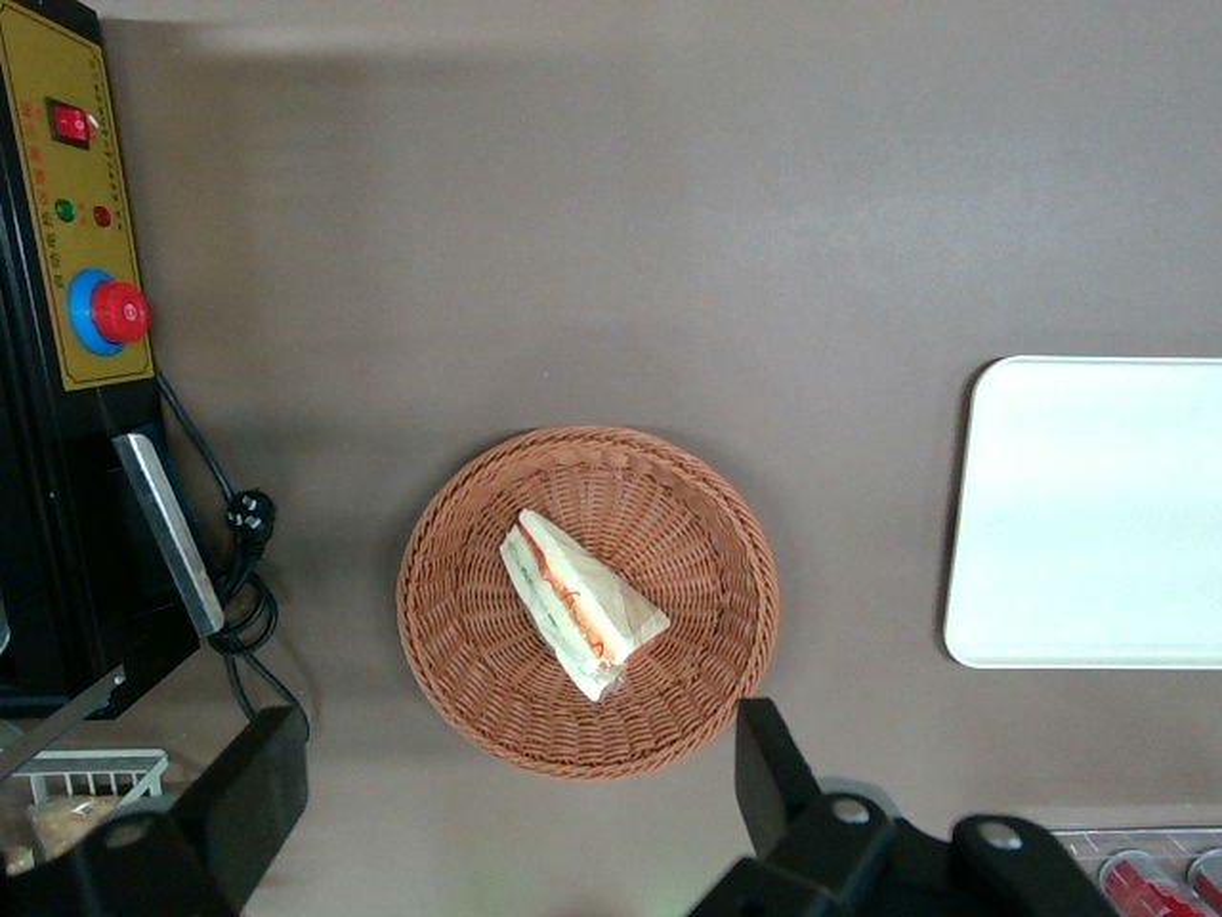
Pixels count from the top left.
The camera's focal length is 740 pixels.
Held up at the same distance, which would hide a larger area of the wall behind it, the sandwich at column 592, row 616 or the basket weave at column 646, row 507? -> the basket weave
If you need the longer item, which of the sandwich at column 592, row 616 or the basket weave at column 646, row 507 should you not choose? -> the sandwich
